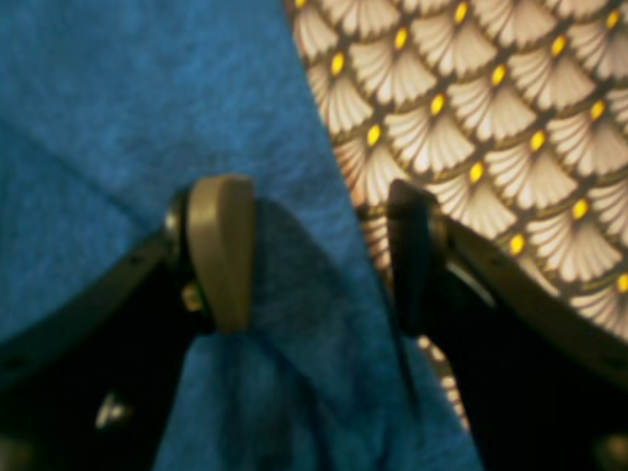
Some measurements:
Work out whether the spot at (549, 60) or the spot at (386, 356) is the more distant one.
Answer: The spot at (549, 60)
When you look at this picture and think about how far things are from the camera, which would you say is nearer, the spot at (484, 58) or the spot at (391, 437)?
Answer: The spot at (391, 437)
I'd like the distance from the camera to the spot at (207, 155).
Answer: Approximately 127 millimetres
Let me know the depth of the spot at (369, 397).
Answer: Approximately 114 millimetres
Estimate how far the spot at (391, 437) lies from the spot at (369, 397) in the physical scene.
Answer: Approximately 13 millimetres
